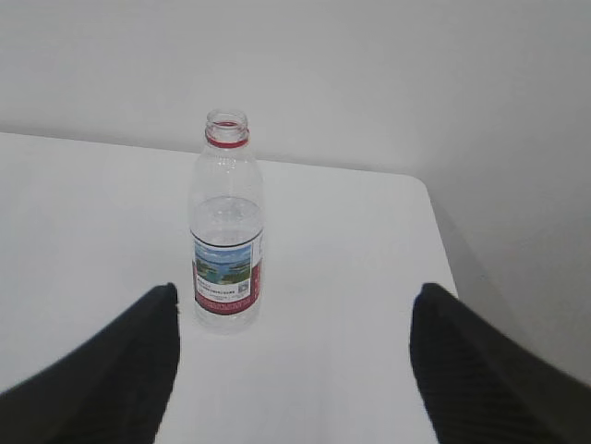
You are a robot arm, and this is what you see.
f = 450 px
Can you tell how far the bottle is from the camera? Answer: 0.356 m
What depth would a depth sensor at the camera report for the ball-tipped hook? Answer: I'd need a view that shows the ball-tipped hook, and this one doesn't.
